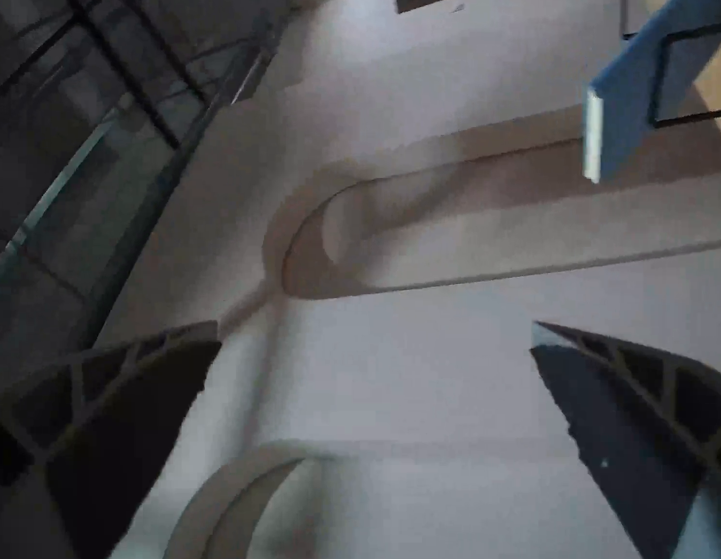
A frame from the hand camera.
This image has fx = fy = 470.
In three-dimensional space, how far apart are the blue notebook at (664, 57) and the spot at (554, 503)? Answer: roughly 4.2 feet
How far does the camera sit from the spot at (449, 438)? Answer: roughly 4.3 feet
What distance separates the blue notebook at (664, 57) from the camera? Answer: roughly 1.0 feet
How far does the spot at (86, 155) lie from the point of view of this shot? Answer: roughly 12.7 feet
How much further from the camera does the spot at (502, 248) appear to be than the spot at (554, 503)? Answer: roughly 1.7 feet
